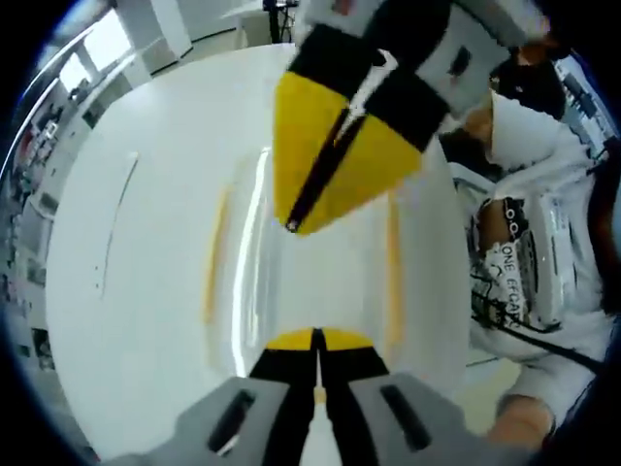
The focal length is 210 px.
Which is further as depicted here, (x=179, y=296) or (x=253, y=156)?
(x=253, y=156)

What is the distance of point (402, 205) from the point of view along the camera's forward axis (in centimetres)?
23.2

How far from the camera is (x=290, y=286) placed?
20.4 cm

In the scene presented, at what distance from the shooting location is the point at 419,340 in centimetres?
18.2

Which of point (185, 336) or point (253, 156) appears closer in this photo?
point (185, 336)

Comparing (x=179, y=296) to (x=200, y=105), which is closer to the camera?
(x=179, y=296)

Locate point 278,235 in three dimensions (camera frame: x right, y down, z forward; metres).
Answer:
(-0.039, 0.003, 0.222)

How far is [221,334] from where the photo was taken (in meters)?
0.19

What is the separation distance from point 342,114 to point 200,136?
12.85 inches

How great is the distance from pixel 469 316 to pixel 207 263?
32.8 cm

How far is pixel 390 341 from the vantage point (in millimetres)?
184

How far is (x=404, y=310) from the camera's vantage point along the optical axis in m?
0.19

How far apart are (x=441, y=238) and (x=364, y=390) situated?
225 mm

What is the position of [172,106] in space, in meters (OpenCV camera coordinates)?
(-0.336, -0.299, 0.324)

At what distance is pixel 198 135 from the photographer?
0.28 m

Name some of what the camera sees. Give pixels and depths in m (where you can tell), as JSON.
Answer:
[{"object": "clear storage box", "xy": [320, 282]}, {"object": "printed white shirt", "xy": [508, 275]}, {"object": "white desk", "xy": [146, 291], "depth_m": 0.200}]

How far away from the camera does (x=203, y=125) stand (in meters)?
0.29
